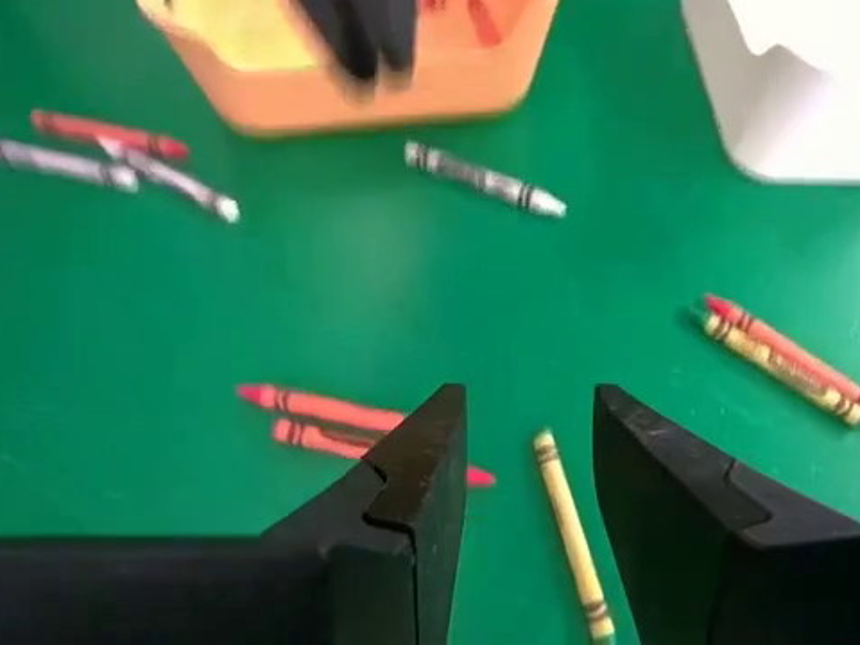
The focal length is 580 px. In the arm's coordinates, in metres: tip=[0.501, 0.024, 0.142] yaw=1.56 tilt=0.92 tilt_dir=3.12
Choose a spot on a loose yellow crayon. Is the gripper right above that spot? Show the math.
Loose yellow crayon: at (570, 531)
Going straight down, the gripper lands at: (507, 553)
Error right in the image ≈ 0.025 m
Error up in the image ≈ 0.008 m
Image right, in the arm's axes = (cos(yaw), sin(yaw)) = (cos(1.56), sin(1.56)) = (0.011, 1.000)
Image up, in the arm's axes = (-sin(yaw), cos(yaw)) = (-1.000, 0.011)
Move = error right × image right + error up × image up = 0.025 × (0.011, 1.000) + 0.008 × (-1.000, 0.011) = (-0.008, 0.025) m
Goal = tip + move = (0.501, 0.024) + (-0.008, 0.025) = (0.493, 0.049) m
Distance to move = √((-0.008)² + 0.025²) = 0.026 m
Lined up (within 0.02 m)? 0.026 ≥ 0.02, so no
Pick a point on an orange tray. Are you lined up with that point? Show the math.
Orange tray: at (314, 104)
Going straight down, the gripper lands at: (507, 553)
Error right in the image ≈ -0.099 m
Error up in the image ≈ 0.214 m
Image right, in the arm's axes = (cos(yaw), sin(yaw)) = (cos(1.56), sin(1.56)) = (0.011, 1.000)
Image up, in the arm's axes = (-sin(yaw), cos(yaw)) = (-1.000, 0.011)
Move = error right × image right + error up × image up = -0.099 × (0.011, 1.000) + 0.214 × (-1.000, 0.011) = (-0.215, -0.097) m
Goal = tip + move = (0.501, 0.024) + (-0.215, -0.097) = (0.286, -0.073) m
Distance to move = √((-0.215)² + (-0.097)²) = 0.236 m
Lined up (within 0.02 m)? 0.236 ≥ 0.02, so no
